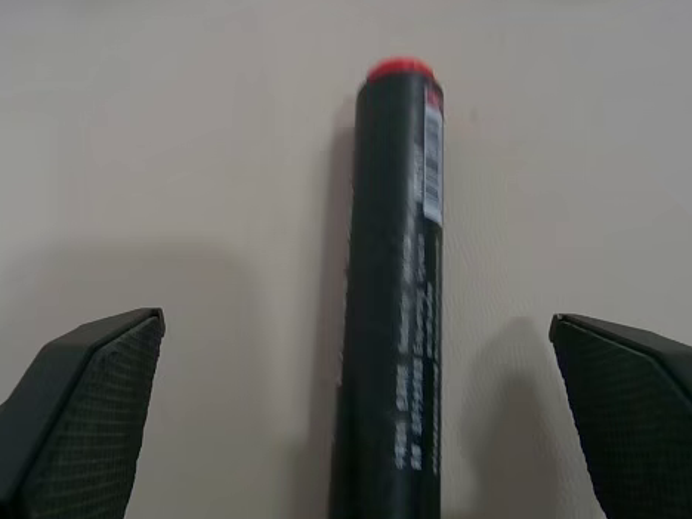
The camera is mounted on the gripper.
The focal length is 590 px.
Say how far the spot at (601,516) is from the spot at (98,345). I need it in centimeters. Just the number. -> 8.7
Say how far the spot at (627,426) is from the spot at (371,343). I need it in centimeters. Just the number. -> 4.0
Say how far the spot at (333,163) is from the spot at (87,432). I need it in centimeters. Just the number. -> 8.4
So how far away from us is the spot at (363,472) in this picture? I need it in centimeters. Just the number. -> 9.1
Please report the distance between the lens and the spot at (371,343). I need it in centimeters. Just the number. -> 9.9
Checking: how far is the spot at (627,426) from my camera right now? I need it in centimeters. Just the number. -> 7.9
